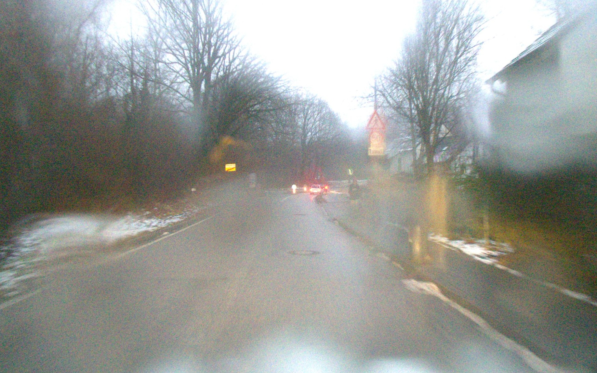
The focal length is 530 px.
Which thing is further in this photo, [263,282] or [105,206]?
[105,206]

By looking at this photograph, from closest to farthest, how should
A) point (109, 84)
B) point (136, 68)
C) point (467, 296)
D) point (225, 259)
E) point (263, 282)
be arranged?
point (467, 296), point (263, 282), point (225, 259), point (109, 84), point (136, 68)

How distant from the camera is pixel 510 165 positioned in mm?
8119

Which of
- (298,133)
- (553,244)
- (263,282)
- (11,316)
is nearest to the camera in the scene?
(11,316)

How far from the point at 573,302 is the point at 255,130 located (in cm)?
3161

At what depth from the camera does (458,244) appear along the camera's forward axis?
38.5 ft

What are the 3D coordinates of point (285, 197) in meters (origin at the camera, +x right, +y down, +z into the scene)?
(-1.99, 1.62, 79.07)

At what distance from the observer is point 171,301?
281 inches

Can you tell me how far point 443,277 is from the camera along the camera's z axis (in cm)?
821

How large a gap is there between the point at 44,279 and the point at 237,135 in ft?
120

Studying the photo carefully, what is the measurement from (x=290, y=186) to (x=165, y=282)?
232ft

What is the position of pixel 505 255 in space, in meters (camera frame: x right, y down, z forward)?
(3.70, 1.18, 9.35)

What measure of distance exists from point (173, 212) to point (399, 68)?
42.3ft

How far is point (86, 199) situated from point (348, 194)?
1068 cm

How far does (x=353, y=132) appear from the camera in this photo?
20.1 m

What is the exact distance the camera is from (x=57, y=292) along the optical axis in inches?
304

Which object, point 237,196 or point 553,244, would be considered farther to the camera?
point 237,196

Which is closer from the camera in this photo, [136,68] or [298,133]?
[136,68]

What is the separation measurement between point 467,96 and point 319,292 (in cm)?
1821

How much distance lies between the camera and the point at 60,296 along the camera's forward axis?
24.5 feet

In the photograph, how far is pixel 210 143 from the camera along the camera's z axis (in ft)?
145

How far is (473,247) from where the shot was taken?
1098cm

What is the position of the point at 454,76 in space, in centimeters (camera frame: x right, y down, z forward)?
(724, -486, 2427)
